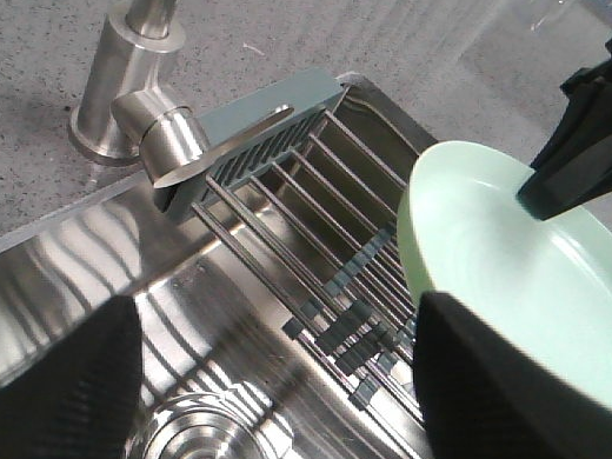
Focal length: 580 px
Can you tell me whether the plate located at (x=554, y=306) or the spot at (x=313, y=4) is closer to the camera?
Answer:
The plate located at (x=554, y=306).
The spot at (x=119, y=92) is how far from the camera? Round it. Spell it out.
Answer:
Thirty-two centimetres.
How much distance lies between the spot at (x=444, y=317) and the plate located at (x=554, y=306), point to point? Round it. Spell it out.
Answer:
Twenty-five centimetres.
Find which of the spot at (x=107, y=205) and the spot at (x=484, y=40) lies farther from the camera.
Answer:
The spot at (x=484, y=40).
